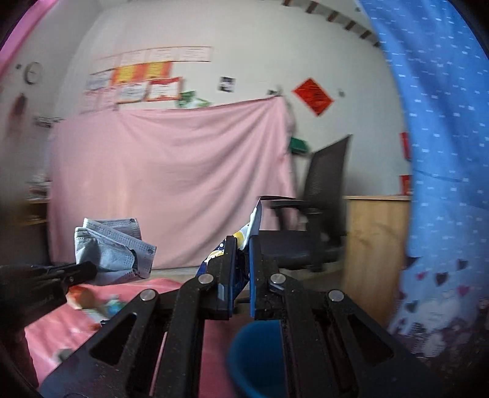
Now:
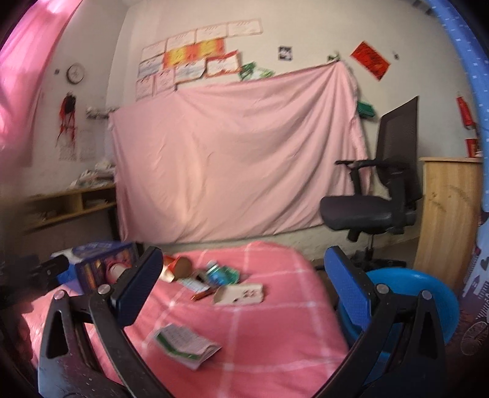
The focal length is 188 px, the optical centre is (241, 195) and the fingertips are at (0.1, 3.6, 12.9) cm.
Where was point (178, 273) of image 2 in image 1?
[84, 303]
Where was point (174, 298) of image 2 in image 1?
[78, 326]
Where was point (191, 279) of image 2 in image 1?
[94, 310]
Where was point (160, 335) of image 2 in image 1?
[60, 355]
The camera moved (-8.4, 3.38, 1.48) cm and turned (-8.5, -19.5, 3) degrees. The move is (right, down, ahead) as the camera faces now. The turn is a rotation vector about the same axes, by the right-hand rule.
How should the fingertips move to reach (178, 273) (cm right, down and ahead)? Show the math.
In image 1: (84, 303)
Lens distortion: too large to triangulate
Depth by eye ~ 31.6 cm
Right of the camera ~ -11.7 cm
Down from the camera ~ 14.5 cm
Offset = (right, down, depth) - fingertips = (-11.7, 14.5, 31.6) - (0.1, 3.6, 12.9) = (-11.8, 10.9, 18.7) cm
Is that point where the fingertips would close? no
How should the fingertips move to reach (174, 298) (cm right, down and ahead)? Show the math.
In image 1: (78, 326)
Lens distortion: too large to triangulate
Depth by eye ~ 26.3 cm
Right of the camera ~ -11.1 cm
Down from the camera ~ 17.1 cm
Offset = (right, down, depth) - fingertips = (-11.1, 17.1, 26.3) - (0.1, 3.6, 12.9) = (-11.2, 13.5, 13.4) cm
Is that point where the fingertips would close? no
